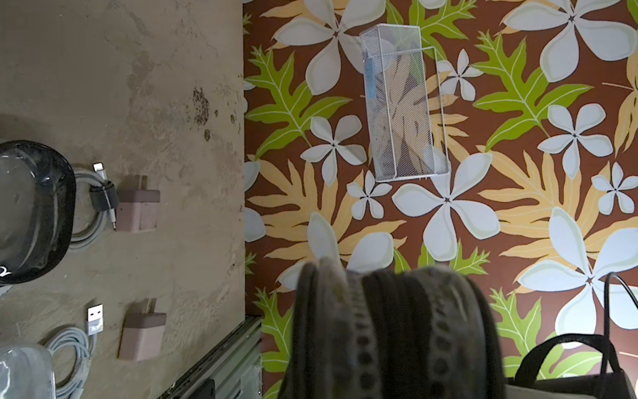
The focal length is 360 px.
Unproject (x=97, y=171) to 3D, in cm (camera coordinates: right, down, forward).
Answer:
(-22.4, -3.1, 41.7)

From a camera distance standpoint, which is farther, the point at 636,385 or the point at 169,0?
the point at 636,385

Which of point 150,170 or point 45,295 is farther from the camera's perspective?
point 150,170

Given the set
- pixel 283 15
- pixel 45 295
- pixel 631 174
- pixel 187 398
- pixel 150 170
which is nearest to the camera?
pixel 45 295

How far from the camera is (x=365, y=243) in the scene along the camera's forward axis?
2.543 feet

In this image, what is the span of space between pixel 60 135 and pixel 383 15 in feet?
2.020

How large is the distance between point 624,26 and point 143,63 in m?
0.879

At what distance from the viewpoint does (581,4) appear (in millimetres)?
641

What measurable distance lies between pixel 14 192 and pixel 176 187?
0.214 meters

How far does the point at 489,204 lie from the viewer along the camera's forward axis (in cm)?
70.1

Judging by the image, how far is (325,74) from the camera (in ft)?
2.574

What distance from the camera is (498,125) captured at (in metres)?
0.689

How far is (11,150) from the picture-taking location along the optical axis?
0.320 meters

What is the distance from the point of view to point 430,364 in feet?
0.205

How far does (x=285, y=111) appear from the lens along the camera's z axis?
81.1 centimetres

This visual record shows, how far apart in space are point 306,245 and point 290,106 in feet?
0.945

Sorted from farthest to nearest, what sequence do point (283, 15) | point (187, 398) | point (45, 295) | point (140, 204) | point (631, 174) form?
point (283, 15) > point (631, 174) > point (187, 398) > point (140, 204) > point (45, 295)

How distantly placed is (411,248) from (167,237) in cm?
45.1

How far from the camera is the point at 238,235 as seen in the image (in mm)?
745

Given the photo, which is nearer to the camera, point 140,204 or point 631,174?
point 140,204

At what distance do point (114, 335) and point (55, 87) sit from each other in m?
0.253

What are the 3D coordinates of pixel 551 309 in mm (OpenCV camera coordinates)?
(471, 208, 681)

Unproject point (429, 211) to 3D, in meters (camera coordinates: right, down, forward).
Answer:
(0.236, 0.022, 0.733)
